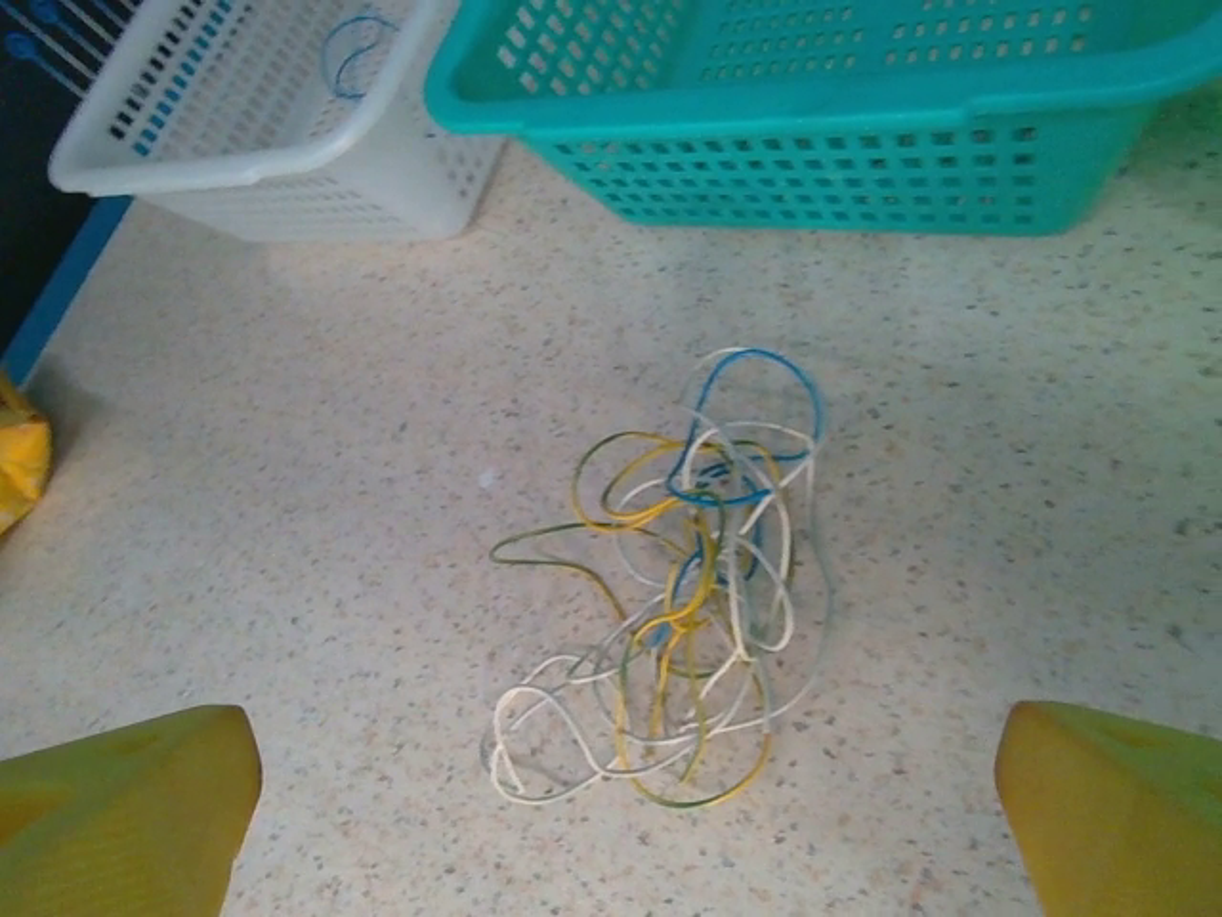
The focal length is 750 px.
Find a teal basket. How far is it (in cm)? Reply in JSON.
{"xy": [913, 115], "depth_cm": 18.9}
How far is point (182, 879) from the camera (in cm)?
8.1
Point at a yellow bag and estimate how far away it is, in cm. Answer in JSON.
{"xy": [23, 428], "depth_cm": 45.4}
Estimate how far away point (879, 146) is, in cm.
23.0
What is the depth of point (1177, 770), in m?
0.071
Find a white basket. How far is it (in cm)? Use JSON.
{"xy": [218, 115], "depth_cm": 47.5}
